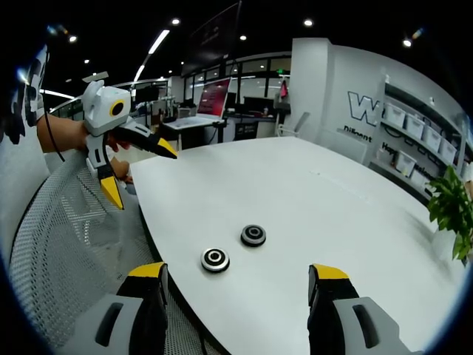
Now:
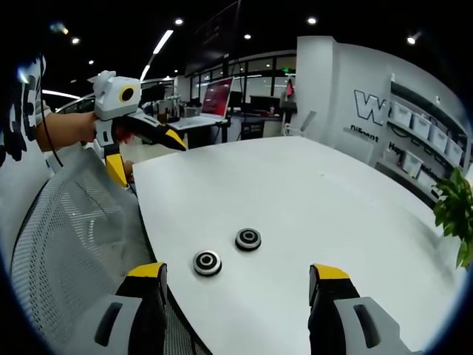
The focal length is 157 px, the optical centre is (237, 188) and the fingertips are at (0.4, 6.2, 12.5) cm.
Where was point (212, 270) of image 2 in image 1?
[220, 267]
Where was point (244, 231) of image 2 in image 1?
[249, 227]
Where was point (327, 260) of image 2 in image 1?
[326, 261]
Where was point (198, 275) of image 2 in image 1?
[206, 272]
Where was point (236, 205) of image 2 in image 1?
[238, 204]
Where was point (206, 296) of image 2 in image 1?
[215, 293]
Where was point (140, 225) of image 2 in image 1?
[141, 224]
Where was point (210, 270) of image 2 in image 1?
[218, 266]
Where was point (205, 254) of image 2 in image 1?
[213, 251]
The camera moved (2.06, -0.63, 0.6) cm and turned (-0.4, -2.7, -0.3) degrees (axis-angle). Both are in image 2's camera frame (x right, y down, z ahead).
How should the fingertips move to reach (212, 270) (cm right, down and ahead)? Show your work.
Match in image 1: (220, 267)
Lens distortion: too large to triangulate
Depth by eye: about 19.5 cm
Right of the camera: about -3.6 cm
Down from the camera: about 11.5 cm
Offset = (right, down, depth) - fingertips = (-3.6, 11.5, 19.5) - (0.4, 6.2, 12.5) = (-4.0, 5.3, 7.0) cm
Would the fingertips close on that exact spot? no
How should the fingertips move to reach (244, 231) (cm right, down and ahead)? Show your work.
Match in image 1: (249, 227)
Lens distortion: small
Corrected for the turn = (249, 227) rotated by (0.4, 2.7, 0.3) degrees = (256, 226)
Parallax in x = 256 - 244 = 12 px
Pixels from centre = 256 - 237 = 19 px
Depth = (focal length * move right - pixels from centre * move ahead) / parallax = (157 * 2.06 - 19 * 0.6) / 12 = (323.42 - 11.4) / 12 = 312.02 / 12 = 26.0 cm
Right of the camera: about 1.1 cm
Down from the camera: about 7.3 cm
Offset = (right, down, depth) - fingertips = (1.1, 7.3, 26.0) - (0.4, 6.2, 12.5) = (0.7, 1.1, 13.5) cm
Would the fingertips close on that exact spot? no
